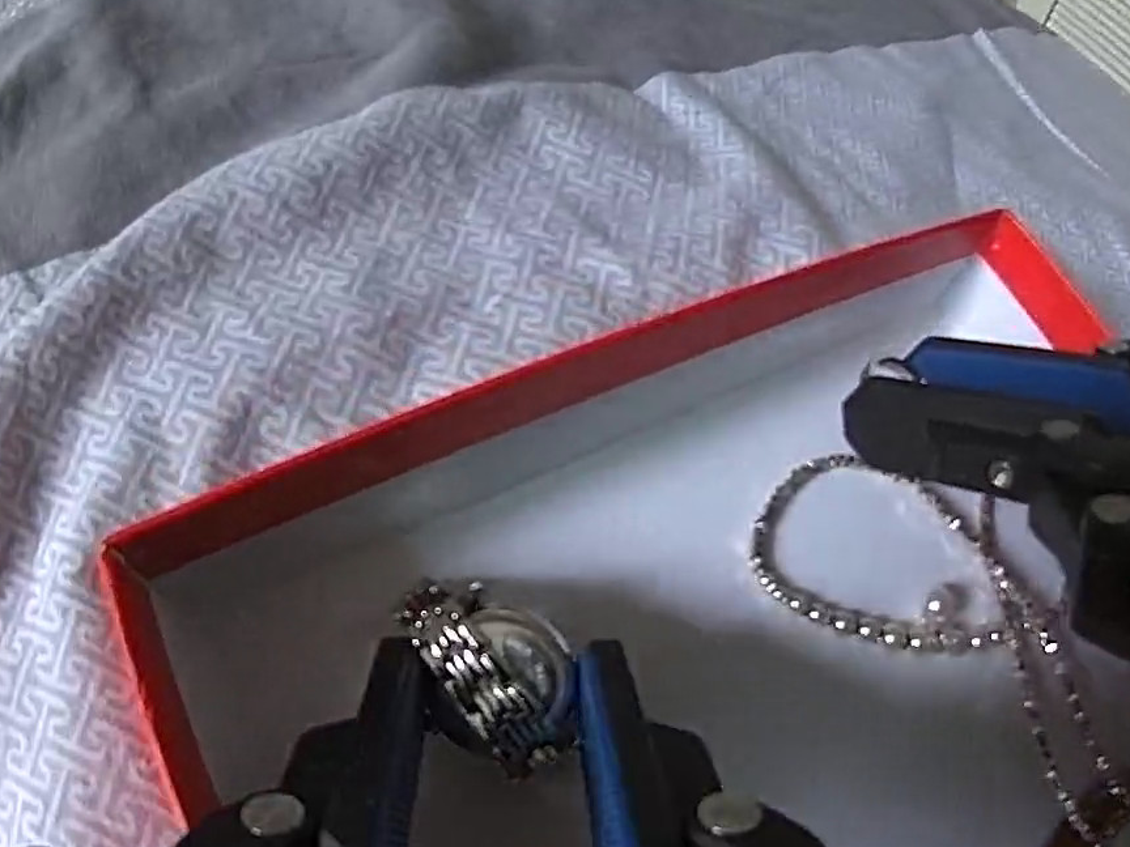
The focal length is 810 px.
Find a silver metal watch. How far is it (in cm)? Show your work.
Position in the image: (502, 667)
Edges: (440, 691), (566, 644)
Apparent size = sqrt((566 - 440)^2 + (691 - 644)^2) = 134 px
Physical size: about 2.2 cm
Distance from the camera = focal length * physical size / apparent size = 810 * 2.2 / 134 = 13.3 cm
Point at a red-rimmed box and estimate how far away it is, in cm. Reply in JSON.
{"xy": [277, 501], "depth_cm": 11.3}
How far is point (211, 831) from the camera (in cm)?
7.5
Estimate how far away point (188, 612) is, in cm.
12.6
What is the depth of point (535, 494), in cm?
15.0
